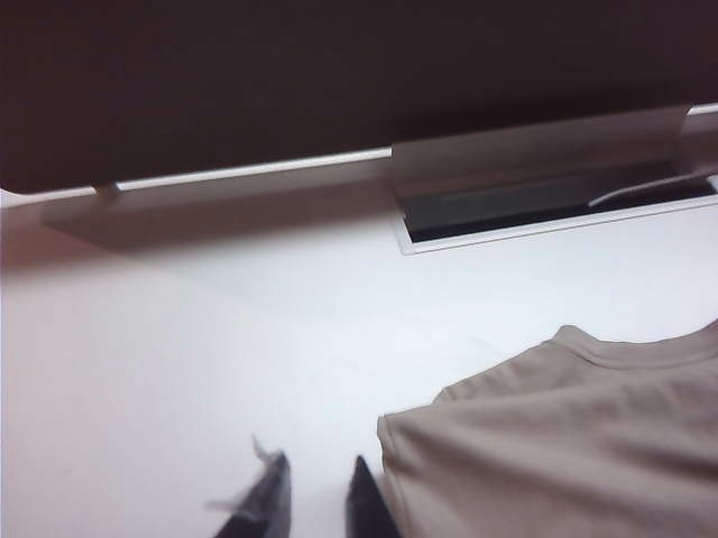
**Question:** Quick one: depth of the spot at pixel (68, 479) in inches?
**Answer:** 15.1 in

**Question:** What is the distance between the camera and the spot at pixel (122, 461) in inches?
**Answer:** 15.4 in

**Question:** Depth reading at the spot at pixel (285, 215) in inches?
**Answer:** 21.7 in

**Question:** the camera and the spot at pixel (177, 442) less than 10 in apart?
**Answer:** No

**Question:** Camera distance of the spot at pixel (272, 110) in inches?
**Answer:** 19.6 in

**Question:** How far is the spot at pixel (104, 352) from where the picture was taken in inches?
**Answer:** 17.6 in

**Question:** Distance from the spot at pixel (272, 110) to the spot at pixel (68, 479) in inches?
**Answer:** 14.1 in

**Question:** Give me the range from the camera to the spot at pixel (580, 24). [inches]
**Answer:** 19.3 in

